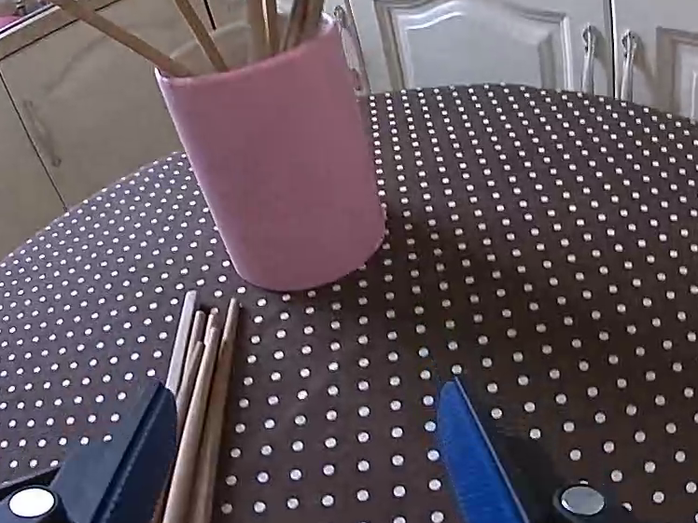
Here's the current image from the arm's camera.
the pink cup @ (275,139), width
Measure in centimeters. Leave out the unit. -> 7.6
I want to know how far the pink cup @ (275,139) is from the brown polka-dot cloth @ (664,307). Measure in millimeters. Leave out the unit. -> 172
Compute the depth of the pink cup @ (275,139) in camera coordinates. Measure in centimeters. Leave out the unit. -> 22.3
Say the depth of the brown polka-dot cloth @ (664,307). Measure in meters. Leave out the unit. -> 0.200
